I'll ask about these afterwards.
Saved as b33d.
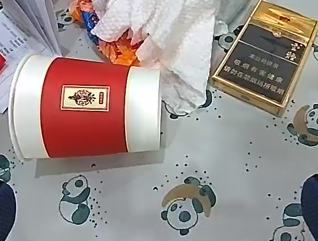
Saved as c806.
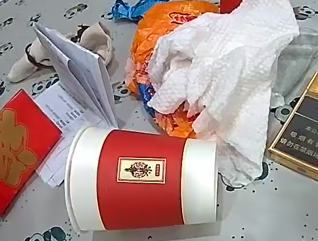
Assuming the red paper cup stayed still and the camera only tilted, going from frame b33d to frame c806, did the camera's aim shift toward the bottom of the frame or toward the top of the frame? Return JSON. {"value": "toward the top of the frame"}
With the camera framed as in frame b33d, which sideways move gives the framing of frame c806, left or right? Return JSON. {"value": "left"}
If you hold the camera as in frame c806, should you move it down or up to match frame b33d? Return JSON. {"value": "down"}
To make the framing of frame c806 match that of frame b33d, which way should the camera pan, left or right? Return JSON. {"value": "right"}
